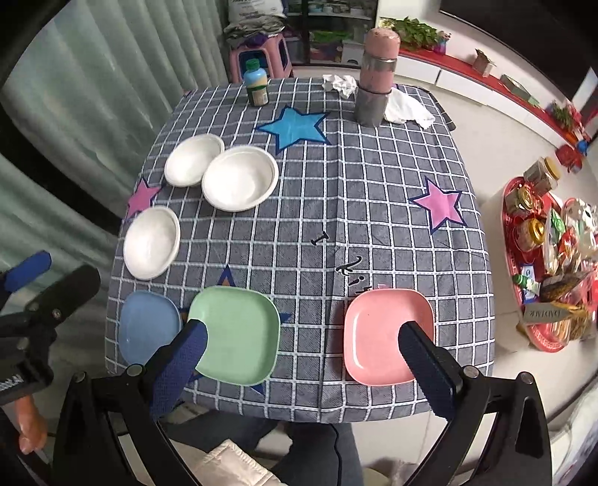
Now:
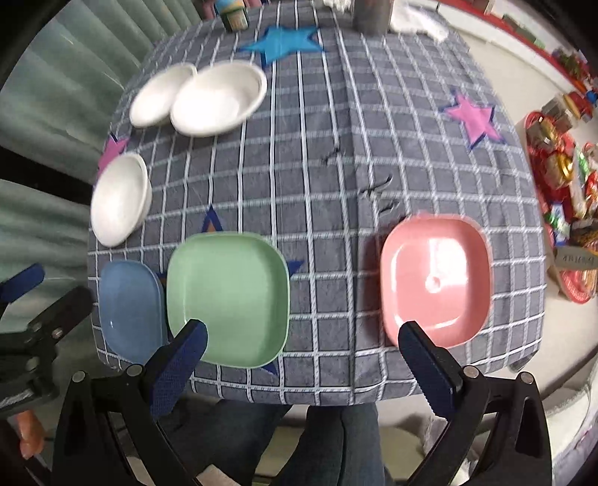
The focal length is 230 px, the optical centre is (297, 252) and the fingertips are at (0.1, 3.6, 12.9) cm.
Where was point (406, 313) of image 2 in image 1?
[362, 358]
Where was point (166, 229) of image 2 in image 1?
[189, 275]
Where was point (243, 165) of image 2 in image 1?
[254, 238]
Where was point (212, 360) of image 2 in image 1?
[213, 377]
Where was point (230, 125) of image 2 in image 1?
[247, 206]
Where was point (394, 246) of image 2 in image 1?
[356, 309]
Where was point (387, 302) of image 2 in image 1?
[348, 349]
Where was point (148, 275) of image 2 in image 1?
[169, 307]
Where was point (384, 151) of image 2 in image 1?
[359, 237]
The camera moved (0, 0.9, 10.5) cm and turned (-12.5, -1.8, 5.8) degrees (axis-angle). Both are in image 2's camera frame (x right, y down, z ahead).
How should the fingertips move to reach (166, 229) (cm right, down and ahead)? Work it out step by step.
Match in image 1: (189, 275)
Lens distortion: too large to triangulate
Estimated depth ≈ 27.6 cm
Right of the camera ≈ -17.9 cm
Down from the camera ≈ -3.0 cm
From the fingertips = (right, down, depth) - fingertips = (-17.9, -3.0, 27.6) - (0.1, 3.6, 12.9) = (-18.0, -6.6, 14.7) cm
Is that point where the fingertips would close? no
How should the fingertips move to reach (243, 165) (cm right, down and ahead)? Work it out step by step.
Match in image 1: (254, 238)
Lens distortion: too large to triangulate
Estimated depth ≈ 26.9 cm
Right of the camera ≈ -6.8 cm
Down from the camera ≈ -10.9 cm
From the fingertips = (right, down, depth) - fingertips = (-6.8, -10.9, 26.9) - (0.1, 3.6, 12.9) = (-6.9, -14.5, 14.0) cm
Is that point where the fingertips would close? no
